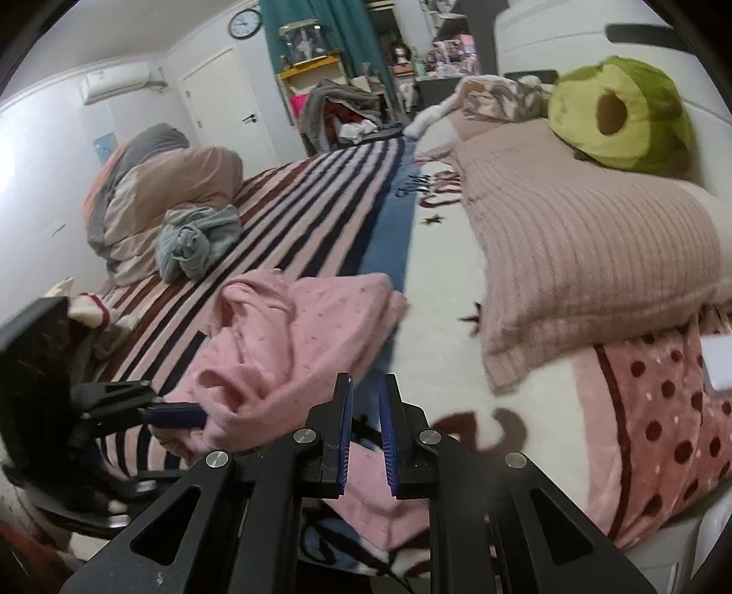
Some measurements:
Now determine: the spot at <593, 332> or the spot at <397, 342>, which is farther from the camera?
The spot at <397, 342>.
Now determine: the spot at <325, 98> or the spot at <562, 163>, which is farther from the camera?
The spot at <325, 98>.
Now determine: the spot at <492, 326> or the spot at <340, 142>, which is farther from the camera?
The spot at <340, 142>.
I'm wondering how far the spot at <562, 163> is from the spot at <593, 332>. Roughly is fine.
About 347 mm.
